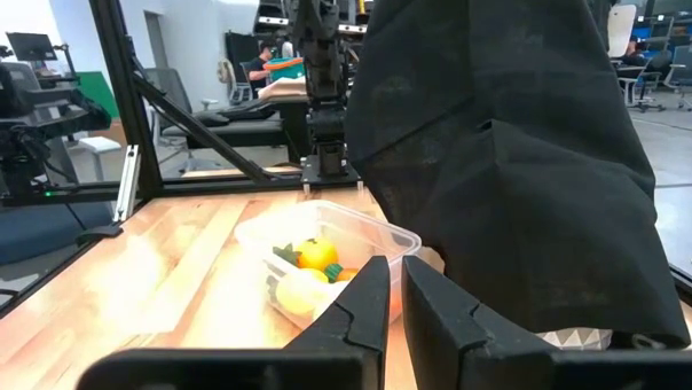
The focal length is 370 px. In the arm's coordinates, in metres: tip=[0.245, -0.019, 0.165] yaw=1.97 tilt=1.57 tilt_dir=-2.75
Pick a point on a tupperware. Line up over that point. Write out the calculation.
Tupperware: pixel (384, 238)
Spot straight below the gripper: below the image
Offset right in the image ~ 0.007 m
Offset up in the image ~ 0.242 m
Image right, in the arm's axes = (cos(yaw), sin(yaw)) = (cos(1.97), sin(1.97)) = (-0.389, 0.921)
Image up, in the arm's axes = (-sin(yaw), cos(yaw)) = (-0.921, -0.389)
Move = offset right * image right + offset up * image up = 0.007 * (-0.389, 0.921) + 0.242 * (-0.921, -0.389) = (-0.226, -0.088) m
New position = tip + move = (0.245, -0.019) + (-0.226, -0.088) = (0.019, -0.107) m
Distance to move = sqrt((-0.226)**2 + (-0.088)**2) = 0.243 m
Already lined up (within 0.02 m)? 0.243 >= 0.02, so no
